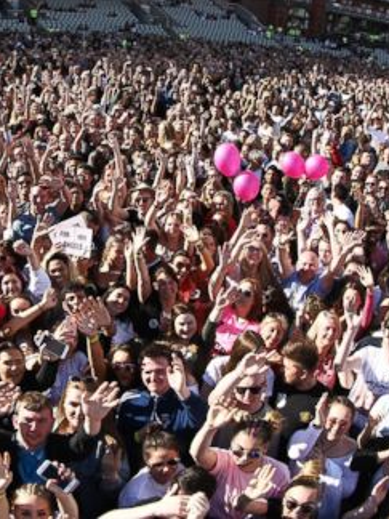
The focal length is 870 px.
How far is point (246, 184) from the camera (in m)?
8.688
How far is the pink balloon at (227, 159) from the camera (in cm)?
941.4
